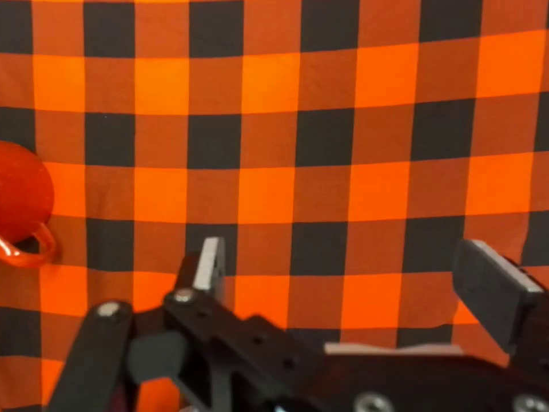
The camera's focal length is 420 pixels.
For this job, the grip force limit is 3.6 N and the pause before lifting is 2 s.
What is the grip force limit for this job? The grip force limit is 3.6 N.
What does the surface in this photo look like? It is covered by a fabric with orange and black checks.
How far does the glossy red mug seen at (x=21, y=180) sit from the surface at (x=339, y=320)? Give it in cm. 25.0
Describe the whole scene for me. A wrist or gripper camera looks at an orange and black checked cloth. A shiny red mug is partly in view at the left edge, with its handle near the bottom. Dark gripper parts with metal screws fill the lower part of the photo, and something pale is partly hidden behind them.
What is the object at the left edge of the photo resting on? A checked cloth.
